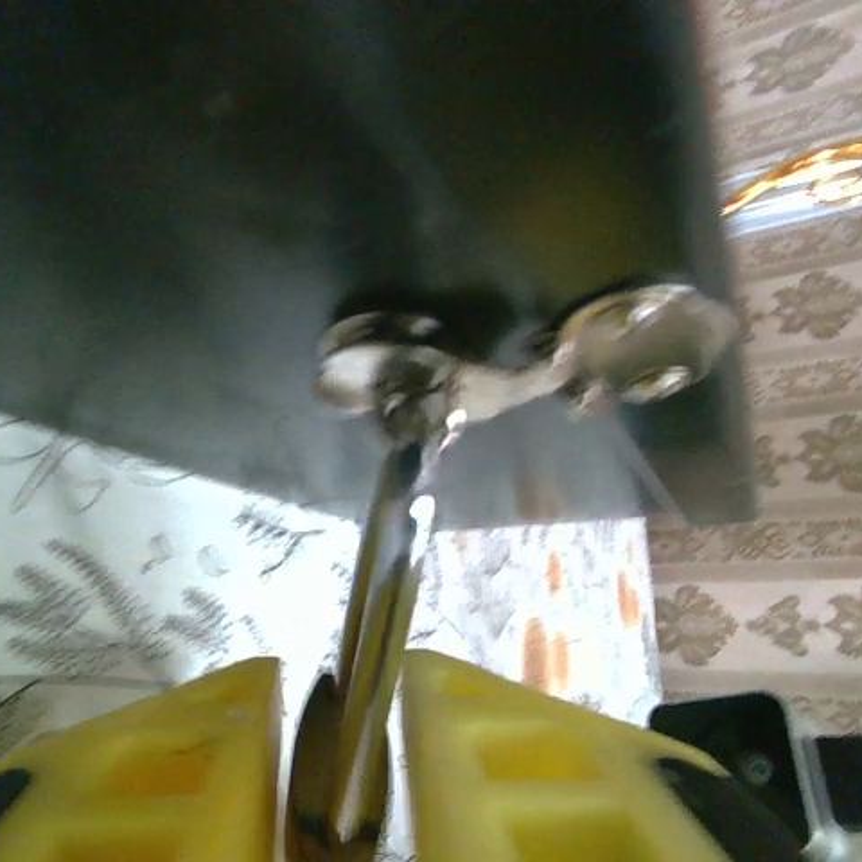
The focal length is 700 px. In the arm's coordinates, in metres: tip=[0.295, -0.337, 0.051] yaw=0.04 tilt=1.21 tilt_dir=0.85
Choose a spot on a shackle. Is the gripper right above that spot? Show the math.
Shackle: at (379, 539)
Going straight down, the gripper lands at: (155, 683)
Gap right in the picture ≈ -0.018 m, ignoring height (the point only appears right of the landing spot because of the viewpoint)
Gap up in the picture ≈ 0.017 m
Picture right, in the arm's axes = (cos(yaw), sin(yaw)) = (cos(0.04), sin(0.04)) = (0.999, 0.040)
Picture up, in the arm's axes = (-sin(yaw), cos(yaw)) = (-0.040, 0.999)
Move = gap right × picture right + gap up × picture up = -0.018 × (0.999, 0.040) + 0.017 × (-0.040, 0.999) = (-0.019, 0.016) m
Target = tip + move = (0.295, -0.337) + (-0.019, 0.016) = (0.276, -0.321) m
Length of the move = √((-0.019)² + 0.016²) = 0.025 m
Lined up (within 0.02 m)? 0.025 ≥ 0.02, so no
